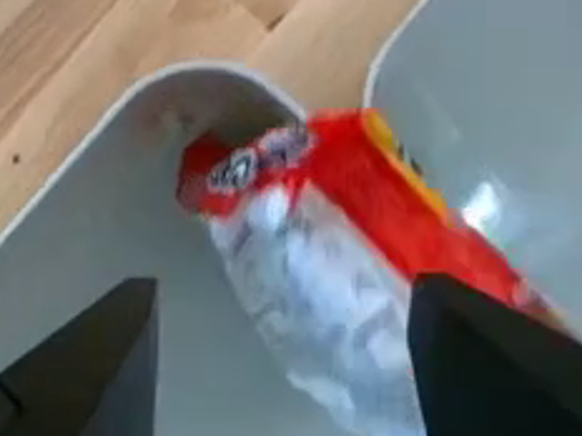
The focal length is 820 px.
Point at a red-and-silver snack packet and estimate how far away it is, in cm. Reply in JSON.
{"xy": [337, 246], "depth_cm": 13.5}
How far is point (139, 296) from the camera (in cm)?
9.9
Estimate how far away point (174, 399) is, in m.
0.27
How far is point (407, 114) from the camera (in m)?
0.26
